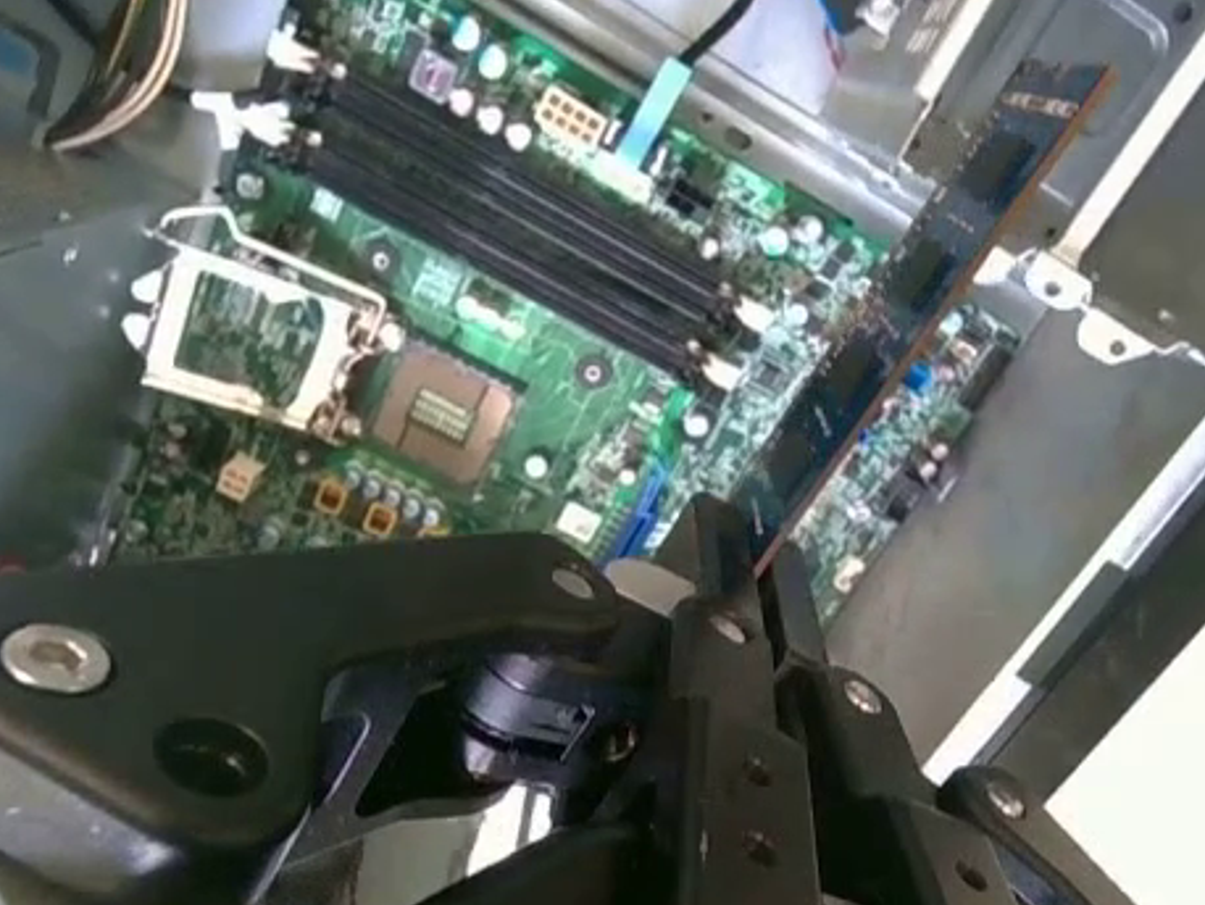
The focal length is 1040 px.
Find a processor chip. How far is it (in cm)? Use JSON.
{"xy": [445, 414], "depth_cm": 35.4}
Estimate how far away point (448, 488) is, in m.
0.367
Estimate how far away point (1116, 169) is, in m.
0.190
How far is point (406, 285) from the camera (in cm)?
33.4
